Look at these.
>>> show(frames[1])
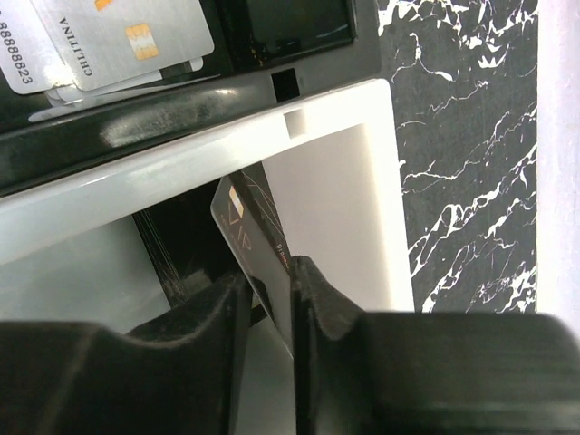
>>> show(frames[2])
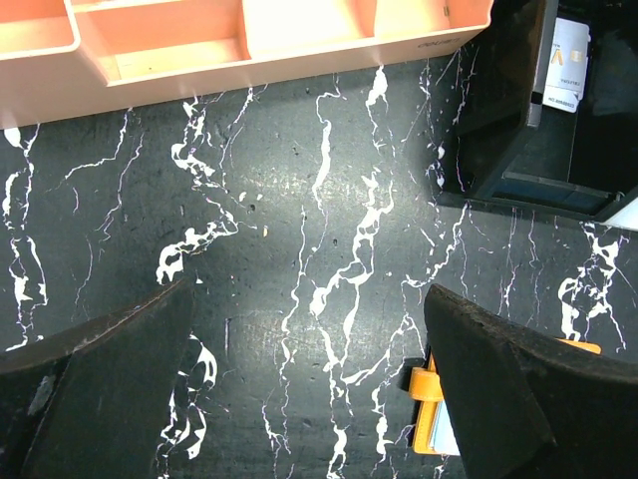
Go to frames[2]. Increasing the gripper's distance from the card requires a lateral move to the left.
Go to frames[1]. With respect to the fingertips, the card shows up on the left side of the frame.
